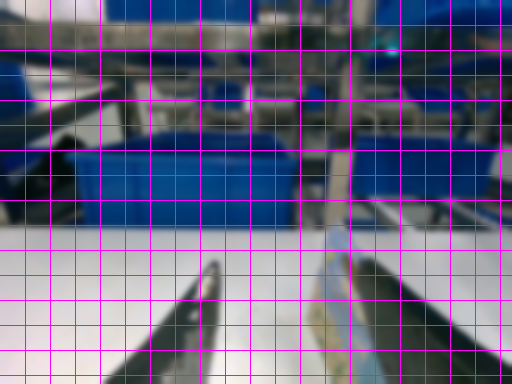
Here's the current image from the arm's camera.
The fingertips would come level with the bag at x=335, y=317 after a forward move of 15cm.
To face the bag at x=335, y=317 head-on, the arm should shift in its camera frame down.
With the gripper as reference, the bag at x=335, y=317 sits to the right.
